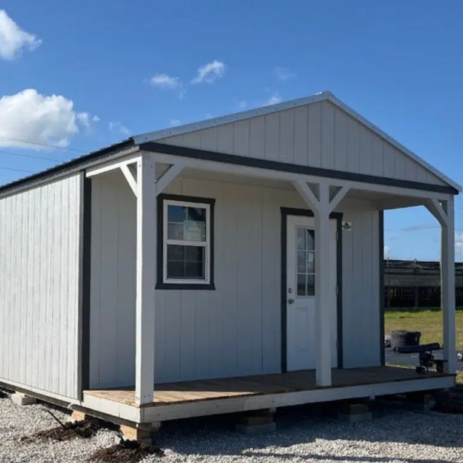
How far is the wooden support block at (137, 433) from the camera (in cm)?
616.0
